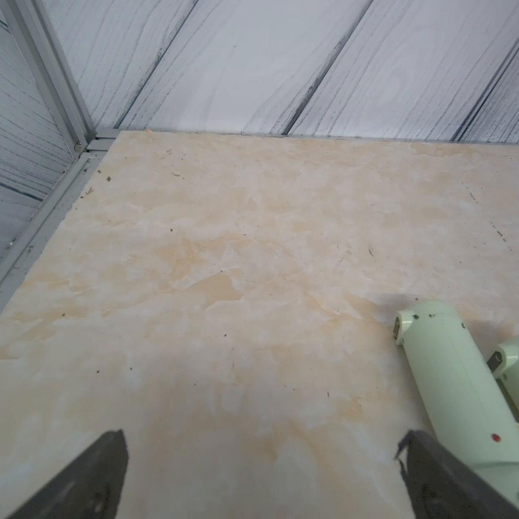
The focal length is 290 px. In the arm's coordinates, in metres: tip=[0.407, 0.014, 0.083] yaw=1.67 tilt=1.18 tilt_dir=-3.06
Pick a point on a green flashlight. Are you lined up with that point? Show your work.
Green flashlight: pixel (459, 404)
Going straight down, the gripper lands at: (253, 477)
Gap right in the image ≈ 0.101 m
Gap up in the image ≈ 0.024 m
Image right, in the arm's axes = (cos(yaw), sin(yaw)) = (cos(1.67), sin(1.67)) = (-0.099, 0.995)
Image up, in the arm's axes = (-sin(yaw), cos(yaw)) = (-0.995, -0.099)
Move = gap right × image right + gap up × image up = 0.101 × (-0.099, 0.995) + 0.024 × (-0.995, -0.099) = (-0.034, 0.098) m
Goal = tip + move = (0.407, 0.014) + (-0.034, 0.098) = (0.373, 0.112) m
Distance to move = √((-0.034)² + 0.098²) = 0.104 m
Lined up (within 0.02 m)? 0.104 ≥ 0.02, so no
